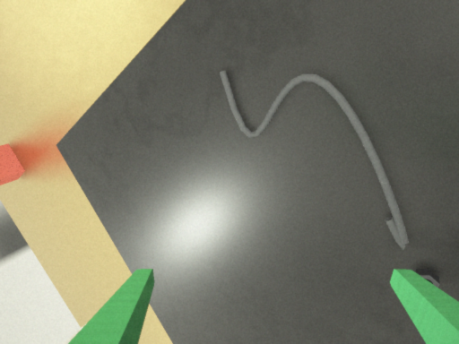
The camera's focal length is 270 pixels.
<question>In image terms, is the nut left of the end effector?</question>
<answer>no</answer>
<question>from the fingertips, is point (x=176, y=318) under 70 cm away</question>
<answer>yes</answer>
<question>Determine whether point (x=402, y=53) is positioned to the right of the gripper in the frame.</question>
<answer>yes</answer>
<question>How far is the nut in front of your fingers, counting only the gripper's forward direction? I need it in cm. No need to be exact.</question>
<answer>7 cm</answer>
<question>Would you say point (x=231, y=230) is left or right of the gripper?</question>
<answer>left</answer>
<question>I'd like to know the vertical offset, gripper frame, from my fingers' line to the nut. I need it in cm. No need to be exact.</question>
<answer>down 7 cm</answer>
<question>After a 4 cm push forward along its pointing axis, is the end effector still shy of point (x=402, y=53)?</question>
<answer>yes</answer>
